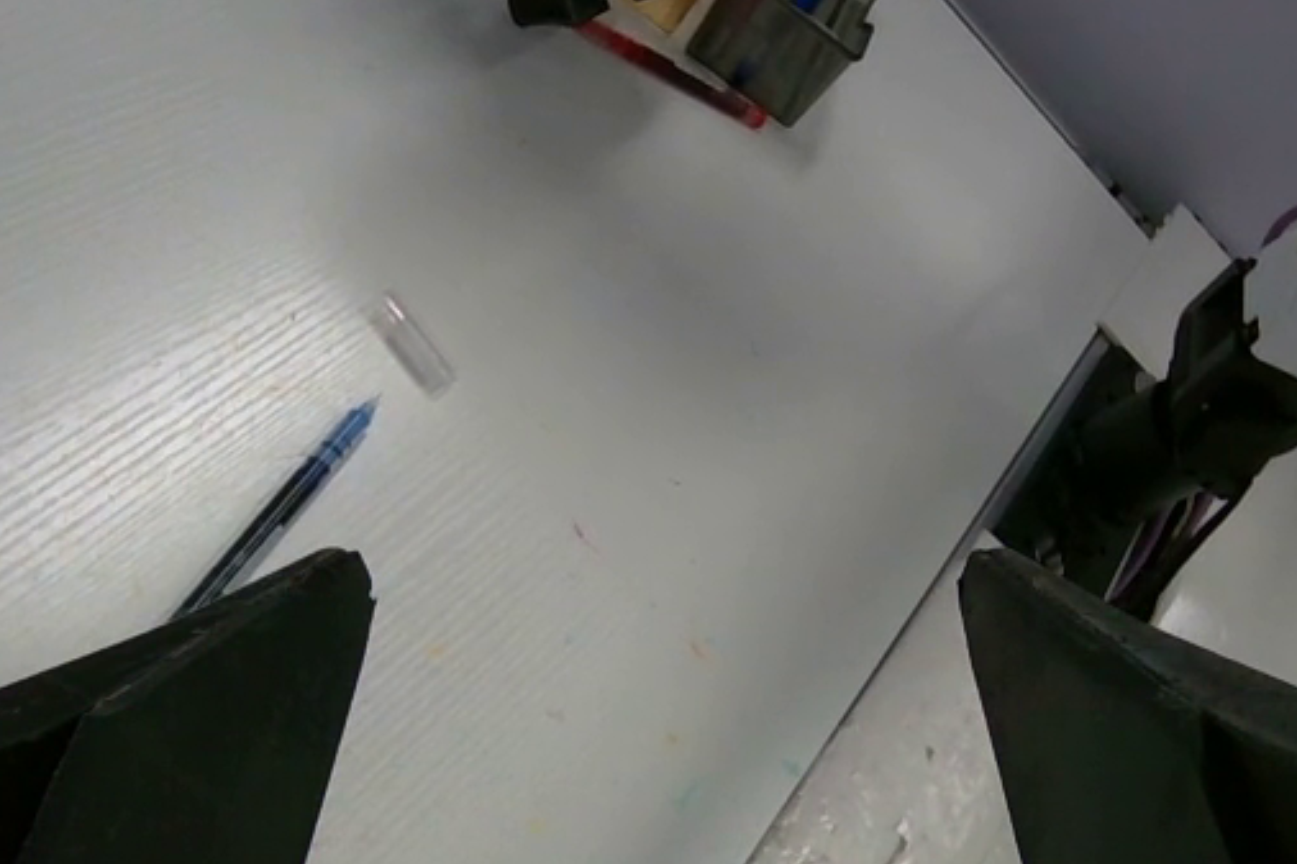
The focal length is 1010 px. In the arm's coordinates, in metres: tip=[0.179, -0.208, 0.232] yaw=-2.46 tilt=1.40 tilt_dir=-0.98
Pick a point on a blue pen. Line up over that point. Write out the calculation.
Blue pen: pixel (242, 557)
Where the gripper would land: (361, 792)
Error right in the image ≈ -0.050 m
Error up in the image ≈ 0.070 m
Image right, in the arm's axes = (cos(yaw), sin(yaw)) = (cos(-2.46), sin(-2.46)) = (-0.777, -0.630)
Image up, in the arm's axes = (-sin(yaw), cos(yaw)) = (0.630, -0.777)
Move = error right · image right + error up · image up = -0.050 · (-0.777, -0.630) + 0.070 · (0.630, -0.777) = (0.083, -0.023) m
New position = tip + move = (0.179, -0.208) + (0.083, -0.023) = (0.262, -0.231) m
Distance to move = √(0.083² + (-0.023)²) = 0.086 m
Lined up before the move (within 0.02 m)? 0.086 ≥ 0.02, so no
